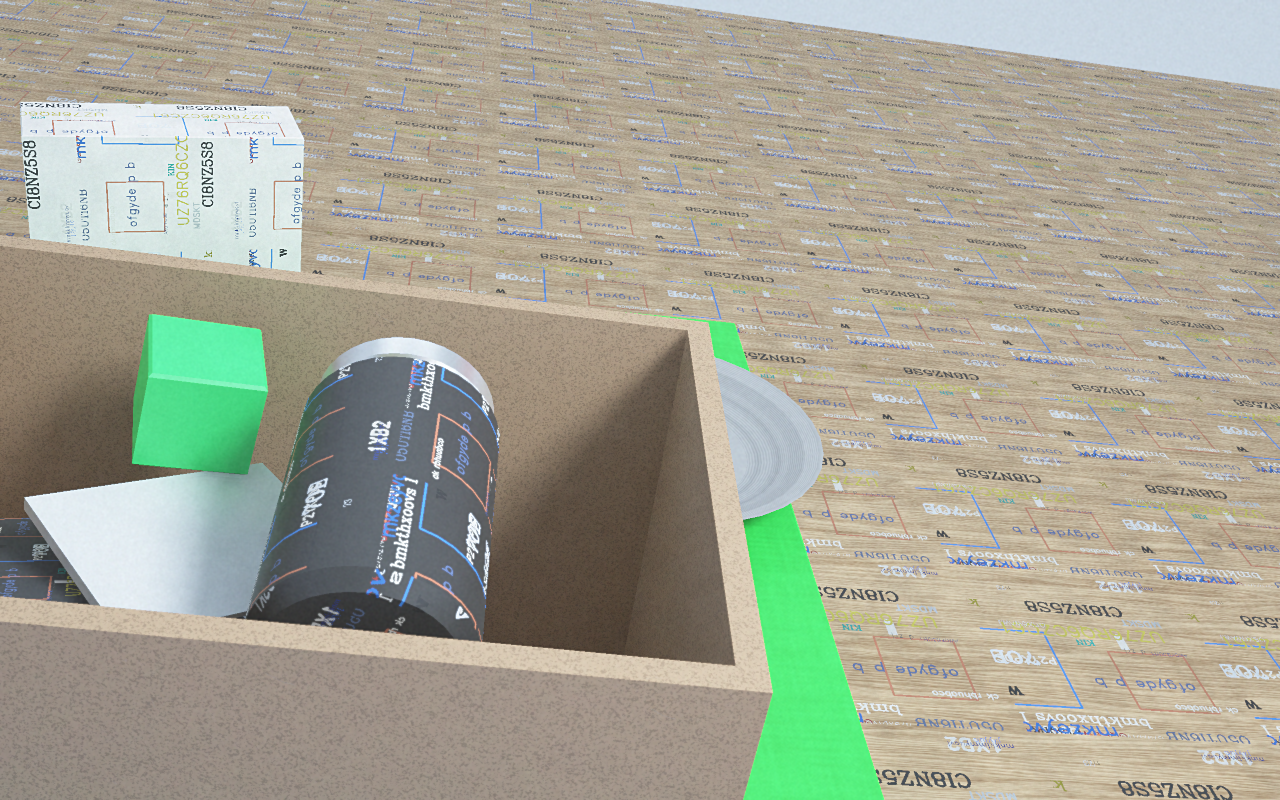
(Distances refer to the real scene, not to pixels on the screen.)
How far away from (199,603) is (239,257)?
16.33 inches

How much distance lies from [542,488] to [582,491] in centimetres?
2.1

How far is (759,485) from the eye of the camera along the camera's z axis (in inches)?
36.00

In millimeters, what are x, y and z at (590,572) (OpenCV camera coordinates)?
(-27, 94, 708)

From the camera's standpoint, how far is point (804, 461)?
0.930 metres

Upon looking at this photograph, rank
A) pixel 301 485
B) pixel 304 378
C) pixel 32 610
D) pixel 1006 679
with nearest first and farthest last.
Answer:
pixel 32 610
pixel 301 485
pixel 304 378
pixel 1006 679

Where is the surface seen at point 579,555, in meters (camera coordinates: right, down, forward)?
(-0.033, 0.084, 0.702)

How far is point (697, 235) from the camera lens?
9.971 ft

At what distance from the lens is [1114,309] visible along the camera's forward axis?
9.999 feet

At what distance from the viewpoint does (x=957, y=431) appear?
7.972 ft

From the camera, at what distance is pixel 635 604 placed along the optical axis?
0.713 meters

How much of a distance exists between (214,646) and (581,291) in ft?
7.564

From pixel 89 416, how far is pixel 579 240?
90.37 inches

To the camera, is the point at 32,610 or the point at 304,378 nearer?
the point at 32,610

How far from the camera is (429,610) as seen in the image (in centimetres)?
43.7

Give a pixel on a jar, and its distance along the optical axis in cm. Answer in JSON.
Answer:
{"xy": [386, 498], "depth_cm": 45.8}

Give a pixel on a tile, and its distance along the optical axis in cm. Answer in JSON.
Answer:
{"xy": [164, 539], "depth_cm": 53.3}

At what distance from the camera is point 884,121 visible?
159.37 inches

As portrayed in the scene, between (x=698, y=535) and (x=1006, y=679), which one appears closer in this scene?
(x=698, y=535)
